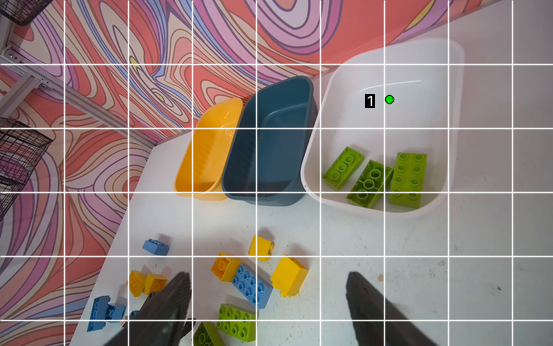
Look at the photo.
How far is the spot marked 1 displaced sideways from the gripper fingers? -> From here, 21.0 cm right.
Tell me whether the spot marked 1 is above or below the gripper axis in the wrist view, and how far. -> 4.5 cm up.
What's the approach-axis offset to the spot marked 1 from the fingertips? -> 27.5 cm ahead.
